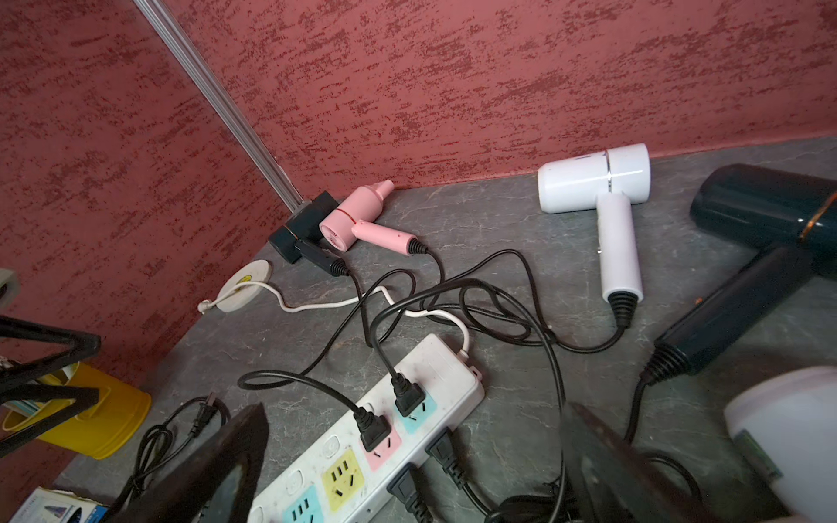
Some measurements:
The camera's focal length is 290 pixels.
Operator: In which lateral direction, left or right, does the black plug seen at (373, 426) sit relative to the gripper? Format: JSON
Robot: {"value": "left"}
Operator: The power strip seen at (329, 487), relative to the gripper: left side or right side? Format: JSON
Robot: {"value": "left"}
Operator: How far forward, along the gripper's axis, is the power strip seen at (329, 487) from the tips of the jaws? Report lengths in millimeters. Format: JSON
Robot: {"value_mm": 85}
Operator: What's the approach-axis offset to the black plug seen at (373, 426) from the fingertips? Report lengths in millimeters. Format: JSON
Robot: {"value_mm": 108}
